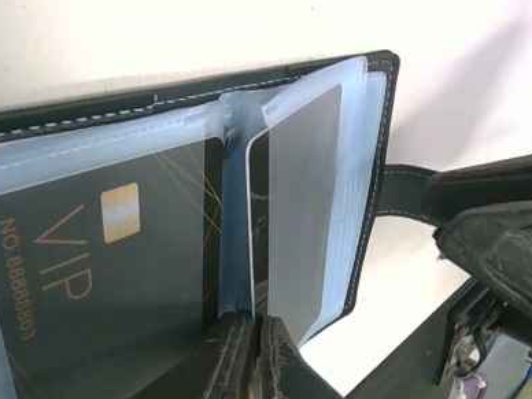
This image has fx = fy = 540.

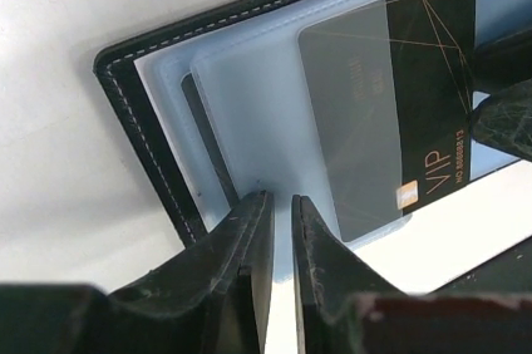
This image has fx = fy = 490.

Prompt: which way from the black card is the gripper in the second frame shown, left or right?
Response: left

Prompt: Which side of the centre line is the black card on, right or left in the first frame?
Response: left

